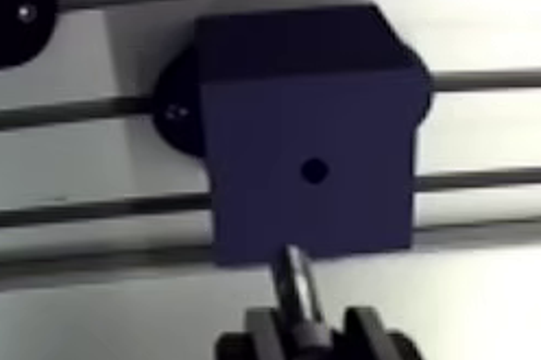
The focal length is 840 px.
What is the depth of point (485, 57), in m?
0.332
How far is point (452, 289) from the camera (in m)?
0.394
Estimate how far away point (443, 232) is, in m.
0.384
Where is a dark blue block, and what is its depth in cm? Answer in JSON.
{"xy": [313, 81], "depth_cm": 27.0}
